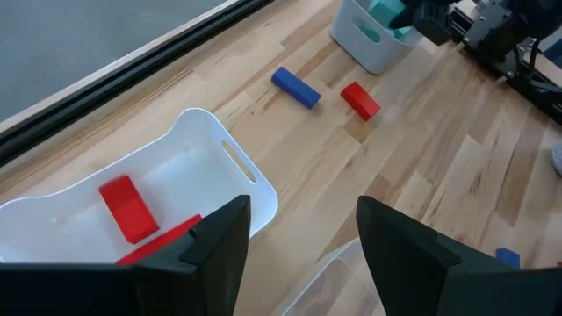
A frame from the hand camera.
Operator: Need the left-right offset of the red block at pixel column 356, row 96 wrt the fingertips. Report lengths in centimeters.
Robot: It's 10.2cm to the right.
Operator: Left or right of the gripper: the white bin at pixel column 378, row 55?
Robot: The white bin at pixel column 378, row 55? right.
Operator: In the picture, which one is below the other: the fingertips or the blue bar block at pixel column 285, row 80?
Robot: The fingertips appear below the blue bar block at pixel column 285, row 80 in the picture.
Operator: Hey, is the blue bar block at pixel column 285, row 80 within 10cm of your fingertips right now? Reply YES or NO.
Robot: NO.
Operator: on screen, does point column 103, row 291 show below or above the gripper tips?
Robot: Point column 103, row 291 appears below the gripper tips in the picture.
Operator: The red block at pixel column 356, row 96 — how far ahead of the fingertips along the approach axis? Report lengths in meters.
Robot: About 0.354m.
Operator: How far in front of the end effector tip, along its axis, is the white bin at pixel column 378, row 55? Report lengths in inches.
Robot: Around 15.5in forward.
